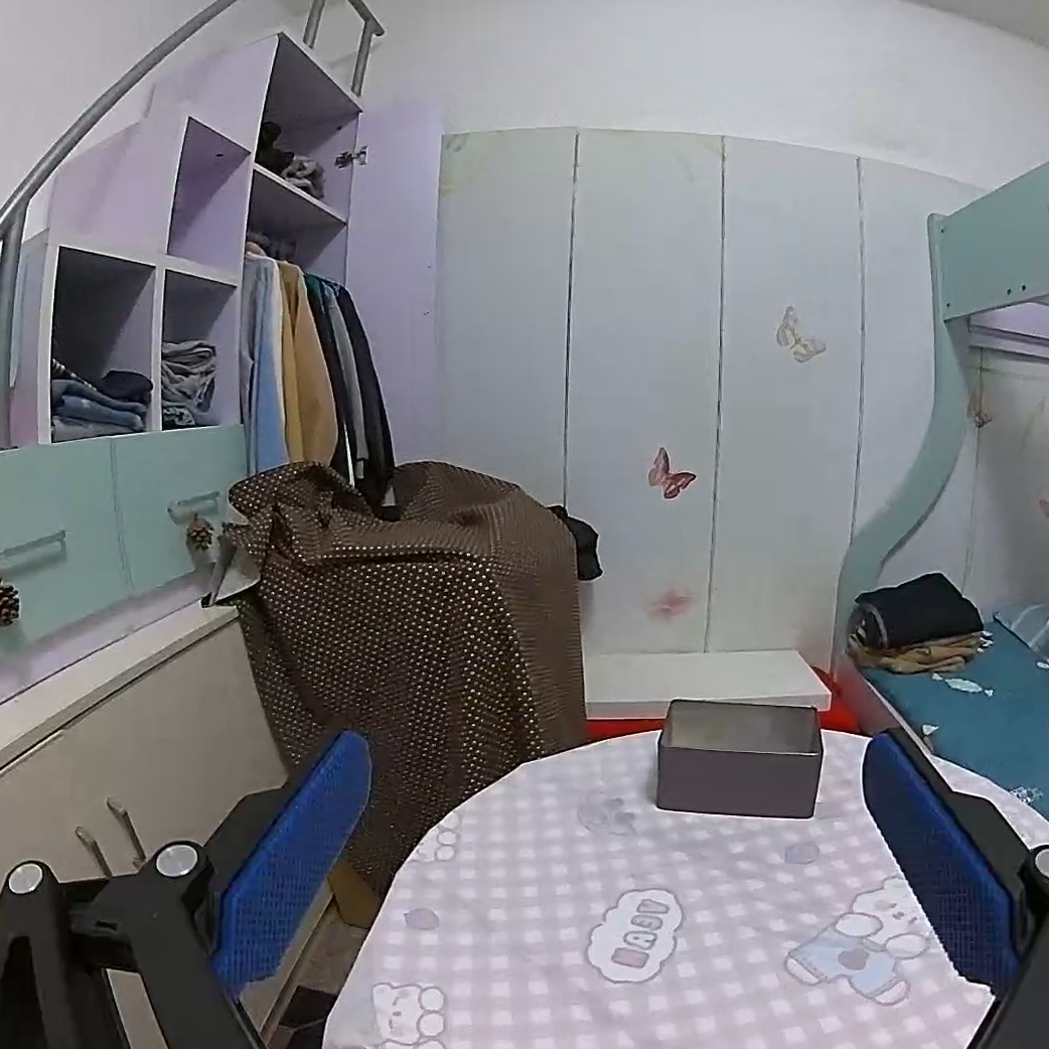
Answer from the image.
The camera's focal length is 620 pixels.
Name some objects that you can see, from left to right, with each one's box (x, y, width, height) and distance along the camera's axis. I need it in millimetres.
1. black folded clothing: [94, 369, 59, 35]; 697 mm
2. brown polka dot cloth: [230, 463, 356, 431]; 888 mm
3. hanging jacket: [239, 255, 51, 219]; 1000 mm
4. hanging jacket: [279, 263, 61, 202]; 1115 mm
5. hanging jacket: [337, 288, 59, 218]; 1392 mm
6. dark gray box: [656, 701, 166, 117]; 499 mm
7. black folded clothing: [853, 573, 131, 77]; 1442 mm

